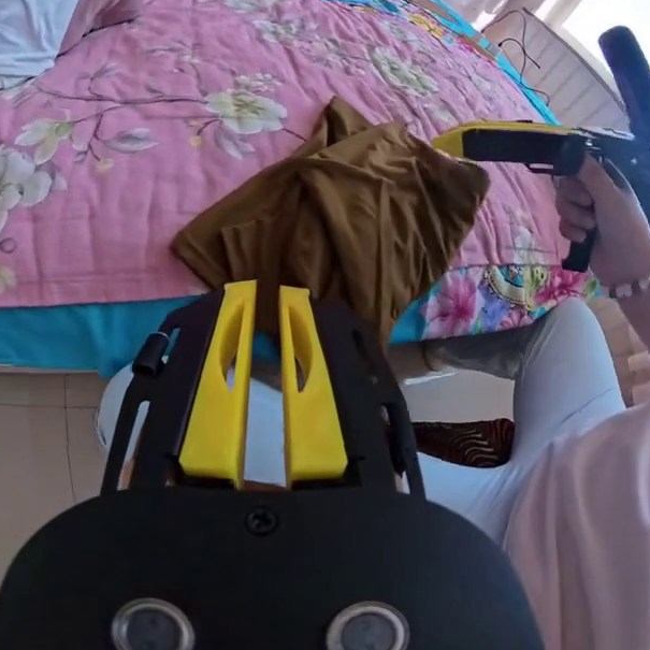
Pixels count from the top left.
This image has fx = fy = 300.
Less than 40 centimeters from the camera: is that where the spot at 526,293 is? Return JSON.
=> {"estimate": false}
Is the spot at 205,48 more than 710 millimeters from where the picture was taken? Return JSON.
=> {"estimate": false}
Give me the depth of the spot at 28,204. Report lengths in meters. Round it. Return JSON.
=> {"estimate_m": 0.18}
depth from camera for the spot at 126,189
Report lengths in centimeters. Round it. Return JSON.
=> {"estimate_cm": 23}
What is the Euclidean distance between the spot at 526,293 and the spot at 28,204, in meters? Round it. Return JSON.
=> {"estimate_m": 0.74}
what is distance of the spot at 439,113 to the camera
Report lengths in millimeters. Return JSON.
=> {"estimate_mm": 494}
